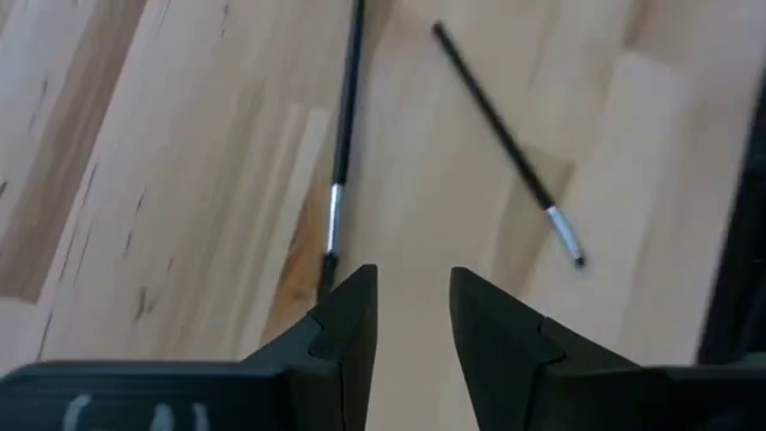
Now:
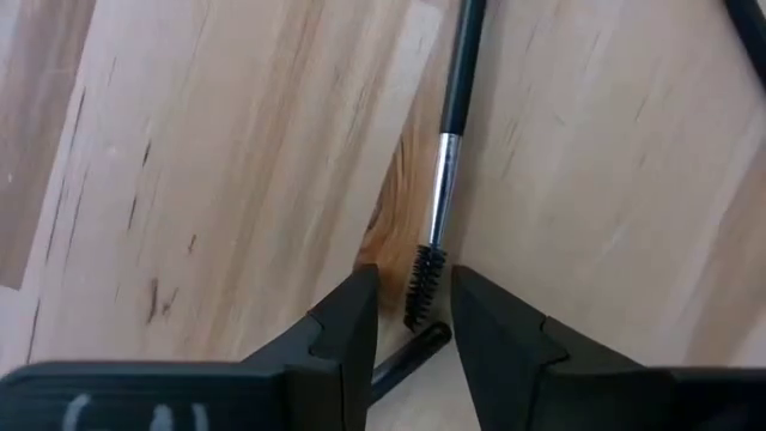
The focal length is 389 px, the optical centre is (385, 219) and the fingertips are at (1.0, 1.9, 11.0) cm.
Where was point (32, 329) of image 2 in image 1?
[44, 333]
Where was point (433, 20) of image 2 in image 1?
[324, 119]
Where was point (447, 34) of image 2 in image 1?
[332, 126]
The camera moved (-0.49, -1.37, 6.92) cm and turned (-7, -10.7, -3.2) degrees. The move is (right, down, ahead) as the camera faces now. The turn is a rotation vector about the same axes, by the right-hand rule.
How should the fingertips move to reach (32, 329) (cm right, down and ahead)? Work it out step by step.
Match in image 1: (44, 333)
Lens distortion: small
With the camera's turn undone = (44, 333) rotated by (7, 10.7, 3.2) degrees = (158, 258)
Parallax in x = 158 - 32 = 126 px
Pixels from centre = 158 - 385 = -227 px
Depth = (focal length * move right - pixels from centre * move ahead) / parallax = (389 * (-0.49) - (-227) * 6.92) / 126 = (-190.61 - (-1570.84)) / 126 = 1380.23 / 126 = 11.0 cm
Right of the camera = (x - centre x) * depth / focal length = (32 - 385) * 11.0 / 389 = -10.0 cm
Down from the camera = (y - centre y) * depth / focal length = (329 - 219) * 11.0 / 389 = 3.1 cm
From the fingertips = (right, down, depth) - fingertips = (-10.0, 3.1, 11.0) - (1.0, 1.9, 11.0) = (-11.0, 1.2, 0.0) cm
Between the fingers? no
